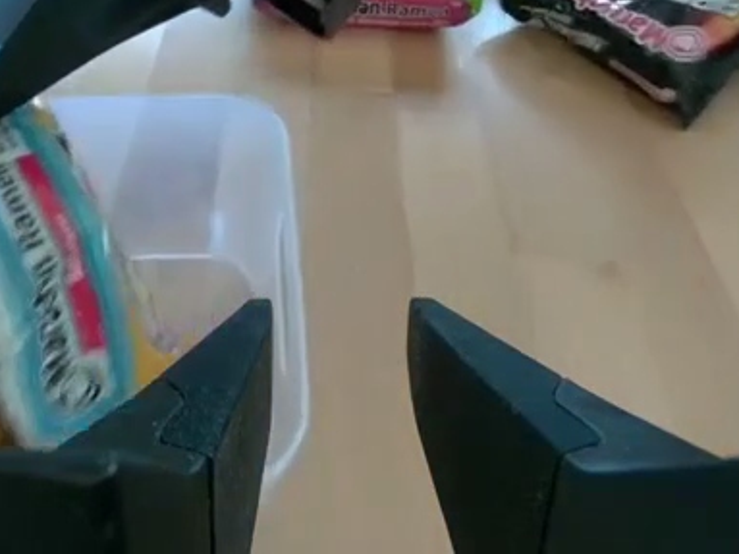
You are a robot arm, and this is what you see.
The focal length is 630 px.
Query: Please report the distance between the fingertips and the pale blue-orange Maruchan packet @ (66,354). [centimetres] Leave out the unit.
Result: 7.1
